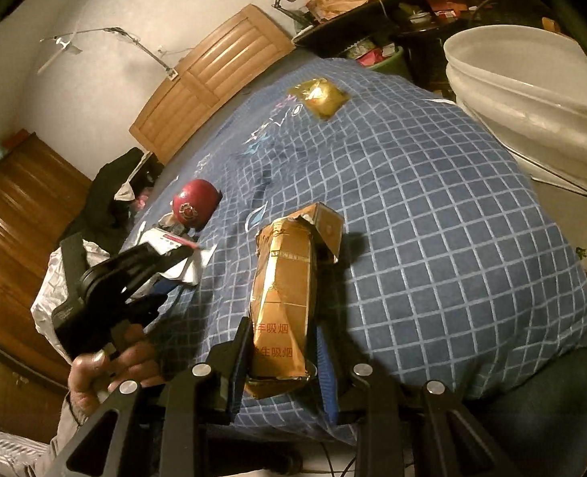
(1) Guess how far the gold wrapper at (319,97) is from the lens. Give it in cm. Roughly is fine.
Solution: About 28cm from the camera.
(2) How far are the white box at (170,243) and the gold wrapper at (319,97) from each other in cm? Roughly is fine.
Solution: They're about 25cm apart.
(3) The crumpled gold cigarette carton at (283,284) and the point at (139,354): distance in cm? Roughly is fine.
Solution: Somewhere around 14cm.
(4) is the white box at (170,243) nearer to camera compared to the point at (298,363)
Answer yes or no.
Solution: no
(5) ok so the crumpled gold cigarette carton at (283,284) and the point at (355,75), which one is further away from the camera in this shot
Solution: That's the point at (355,75).
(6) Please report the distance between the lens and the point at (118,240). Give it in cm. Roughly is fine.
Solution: 161cm or so.
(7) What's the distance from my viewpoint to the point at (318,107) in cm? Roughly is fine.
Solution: Roughly 28cm from the viewpoint.
